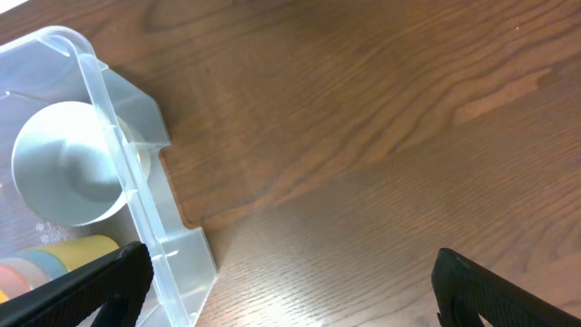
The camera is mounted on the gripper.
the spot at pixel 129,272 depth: 8.6 centimetres.
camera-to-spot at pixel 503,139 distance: 32.5 centimetres.
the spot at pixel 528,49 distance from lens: 32.4 centimetres.
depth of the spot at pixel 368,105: 33.4 centimetres.
